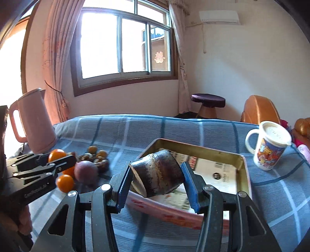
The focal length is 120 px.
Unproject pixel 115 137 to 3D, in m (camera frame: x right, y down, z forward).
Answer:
(-0.117, 0.013, 0.332)

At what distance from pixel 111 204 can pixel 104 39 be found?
1.571 meters

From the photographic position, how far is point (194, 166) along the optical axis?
24.2 cm

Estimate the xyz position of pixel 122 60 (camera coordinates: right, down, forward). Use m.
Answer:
(-0.420, -0.898, 1.216)

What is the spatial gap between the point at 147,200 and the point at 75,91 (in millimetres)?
1182

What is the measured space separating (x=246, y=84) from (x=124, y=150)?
2.360 meters

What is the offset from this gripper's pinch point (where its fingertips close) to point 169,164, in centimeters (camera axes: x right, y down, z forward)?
(1.0, -1.0, -3.0)

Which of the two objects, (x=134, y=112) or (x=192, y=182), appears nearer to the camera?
(x=192, y=182)

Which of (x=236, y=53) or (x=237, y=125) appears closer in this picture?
(x=237, y=125)

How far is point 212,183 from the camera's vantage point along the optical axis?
197 mm

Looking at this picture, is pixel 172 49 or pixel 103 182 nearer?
pixel 103 182

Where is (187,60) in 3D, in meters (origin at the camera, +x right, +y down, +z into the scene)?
(0.646, -1.520, 2.088)

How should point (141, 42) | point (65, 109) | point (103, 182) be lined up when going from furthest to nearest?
point (141, 42) > point (65, 109) > point (103, 182)

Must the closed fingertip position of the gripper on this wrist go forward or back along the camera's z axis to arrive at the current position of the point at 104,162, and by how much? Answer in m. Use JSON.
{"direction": "forward", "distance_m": 0.110}

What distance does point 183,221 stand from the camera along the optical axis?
123mm

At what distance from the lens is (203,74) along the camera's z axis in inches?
80.67

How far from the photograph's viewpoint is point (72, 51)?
2.297 ft

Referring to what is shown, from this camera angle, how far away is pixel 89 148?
28.5 centimetres

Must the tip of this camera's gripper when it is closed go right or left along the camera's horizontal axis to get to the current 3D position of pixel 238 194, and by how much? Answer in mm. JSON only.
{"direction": "right", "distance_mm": 58}

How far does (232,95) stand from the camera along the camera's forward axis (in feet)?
6.102

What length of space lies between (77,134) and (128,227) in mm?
350

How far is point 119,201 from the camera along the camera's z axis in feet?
0.220

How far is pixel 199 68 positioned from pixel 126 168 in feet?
8.263

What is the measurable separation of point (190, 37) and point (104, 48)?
5.976 ft

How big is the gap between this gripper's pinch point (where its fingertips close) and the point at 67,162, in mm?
131

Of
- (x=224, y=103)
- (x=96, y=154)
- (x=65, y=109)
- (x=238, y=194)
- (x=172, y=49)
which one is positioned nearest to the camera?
(x=238, y=194)

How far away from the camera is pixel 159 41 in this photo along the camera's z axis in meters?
1.623
